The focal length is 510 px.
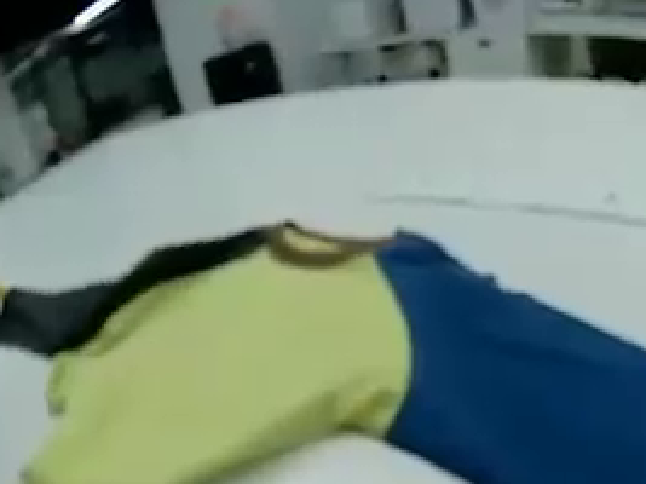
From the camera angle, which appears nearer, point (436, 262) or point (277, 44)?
point (436, 262)

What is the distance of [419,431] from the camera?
23.9 centimetres

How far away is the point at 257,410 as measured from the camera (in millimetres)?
269

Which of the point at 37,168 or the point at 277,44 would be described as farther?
the point at 37,168

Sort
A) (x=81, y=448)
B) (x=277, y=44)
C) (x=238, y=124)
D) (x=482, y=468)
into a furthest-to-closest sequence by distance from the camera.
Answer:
(x=277, y=44) → (x=238, y=124) → (x=81, y=448) → (x=482, y=468)

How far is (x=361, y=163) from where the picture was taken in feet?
2.182

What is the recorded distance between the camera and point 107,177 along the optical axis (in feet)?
3.700

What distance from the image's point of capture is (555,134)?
2.035ft

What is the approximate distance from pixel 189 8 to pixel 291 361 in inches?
122.65

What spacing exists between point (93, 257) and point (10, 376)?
0.778 feet

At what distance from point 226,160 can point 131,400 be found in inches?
25.23

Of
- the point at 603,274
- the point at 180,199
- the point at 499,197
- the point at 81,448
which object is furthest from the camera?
the point at 180,199

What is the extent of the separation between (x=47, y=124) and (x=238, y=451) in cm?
607.0

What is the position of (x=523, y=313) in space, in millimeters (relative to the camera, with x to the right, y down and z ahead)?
(127, 44, 302)

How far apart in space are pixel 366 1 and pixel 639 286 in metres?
2.549

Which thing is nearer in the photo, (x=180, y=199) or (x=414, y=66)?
(x=180, y=199)

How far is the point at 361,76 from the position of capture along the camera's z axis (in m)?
3.013

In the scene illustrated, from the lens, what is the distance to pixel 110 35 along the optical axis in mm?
4850

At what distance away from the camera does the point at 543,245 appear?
0.379 m

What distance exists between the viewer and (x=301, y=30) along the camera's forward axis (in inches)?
111.84

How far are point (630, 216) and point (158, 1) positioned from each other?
10.966 ft

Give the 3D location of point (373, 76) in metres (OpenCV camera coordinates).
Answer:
(0.279, -1.041, 3.048)

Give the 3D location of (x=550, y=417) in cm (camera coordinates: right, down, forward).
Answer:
(11.3, 8.6, 22.4)
